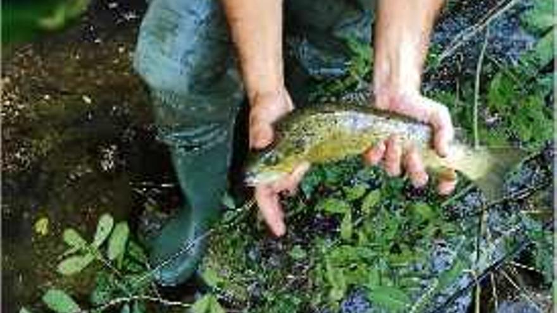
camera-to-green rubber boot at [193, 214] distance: 7.8 feet
